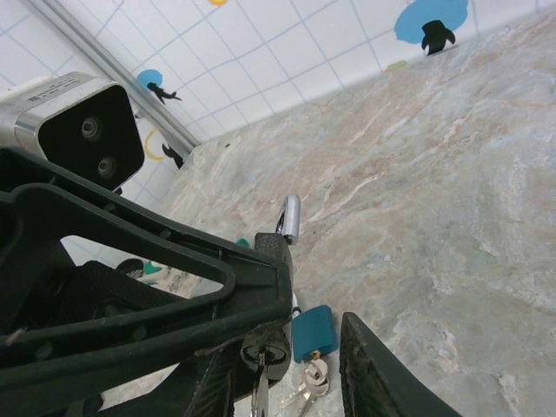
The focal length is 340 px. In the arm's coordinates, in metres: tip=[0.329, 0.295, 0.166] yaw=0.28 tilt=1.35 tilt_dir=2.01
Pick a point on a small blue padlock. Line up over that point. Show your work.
Small blue padlock: at (314, 330)
Spot straight below the gripper: (288, 333)
Gap right in the image ≈ -0.075 m (as if seen from straight overhead; perspective puts the point's pixel right of the landing spot)
Gap up in the image ≈ 0.086 m
Image right, in the arm's axes = (cos(yaw), sin(yaw)) = (cos(0.28), sin(0.28)) = (0.961, 0.276)
Image up, in the arm's axes = (-sin(yaw), cos(yaw)) = (-0.276, 0.961)
Move = gap right × image right + gap up × image up = -0.075 × (0.961, 0.276) + 0.086 × (-0.276, 0.961) = (-0.096, 0.062) m
New position = tip + move = (0.329, 0.295) + (-0.096, 0.062) = (0.233, 0.357) m
Length of the move = √((-0.096)² + 0.062²) = 0.114 m
Already lined up (within 0.02 m)? 0.114 ≥ 0.02, so no
